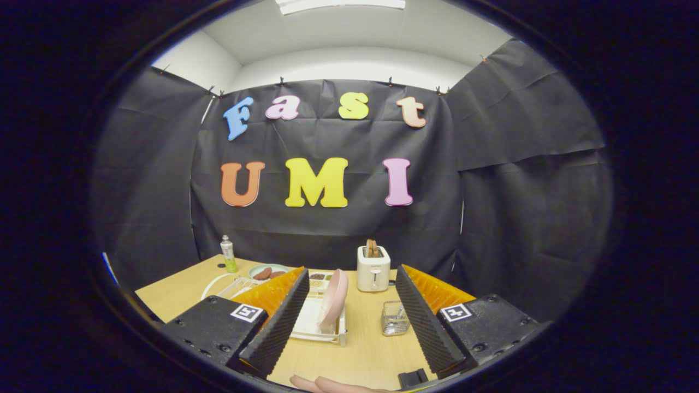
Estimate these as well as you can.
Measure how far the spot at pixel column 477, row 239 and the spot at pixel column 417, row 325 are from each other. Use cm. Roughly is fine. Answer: 91 cm
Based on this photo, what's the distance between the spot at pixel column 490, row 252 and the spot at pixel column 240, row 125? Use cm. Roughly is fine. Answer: 158 cm
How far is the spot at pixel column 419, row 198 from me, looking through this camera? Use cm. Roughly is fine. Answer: 91 cm
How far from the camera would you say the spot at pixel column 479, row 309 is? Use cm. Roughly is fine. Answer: 5 cm
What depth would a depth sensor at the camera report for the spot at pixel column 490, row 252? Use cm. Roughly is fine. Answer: 62 cm
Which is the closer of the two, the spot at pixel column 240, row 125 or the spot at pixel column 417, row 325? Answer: The spot at pixel column 417, row 325
